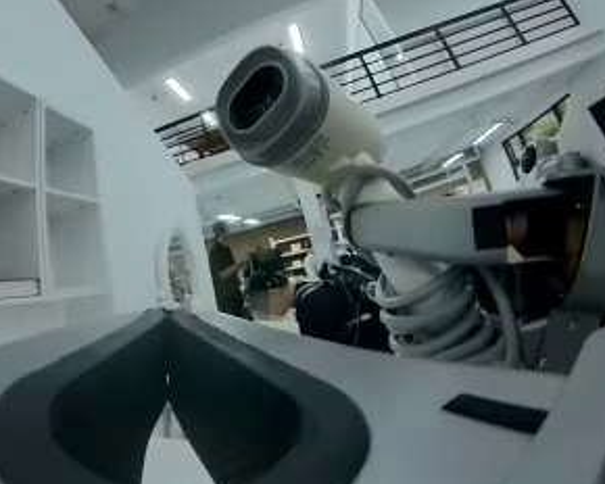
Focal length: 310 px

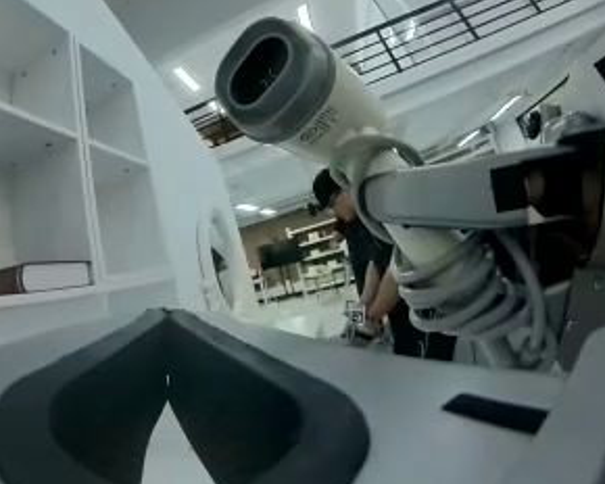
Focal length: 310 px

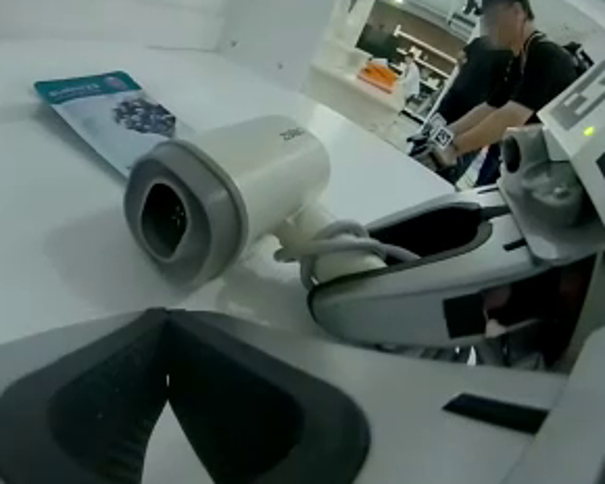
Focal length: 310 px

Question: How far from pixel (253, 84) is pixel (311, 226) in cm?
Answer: Measured in 3D, the distance from pixel (311, 226) to pixel (253, 84) is 45 cm.

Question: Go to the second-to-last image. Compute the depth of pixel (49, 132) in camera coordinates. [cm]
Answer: From where the picture was taken, pixel (49, 132) is about 43 cm away.

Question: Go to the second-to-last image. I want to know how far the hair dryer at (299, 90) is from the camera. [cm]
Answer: Measured from the camera, the hair dryer at (299, 90) is 15 cm away.

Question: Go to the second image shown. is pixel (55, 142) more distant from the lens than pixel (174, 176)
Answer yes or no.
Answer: no

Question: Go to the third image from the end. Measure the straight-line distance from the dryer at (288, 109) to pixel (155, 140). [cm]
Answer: A string stretched from the dryer at (288, 109) to pixel (155, 140) would measure 225 cm.

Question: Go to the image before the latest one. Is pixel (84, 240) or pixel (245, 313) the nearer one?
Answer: Out of pixel (84, 240) and pixel (245, 313), closest to the camera is pixel (84, 240).

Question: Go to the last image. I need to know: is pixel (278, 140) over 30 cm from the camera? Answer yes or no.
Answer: no

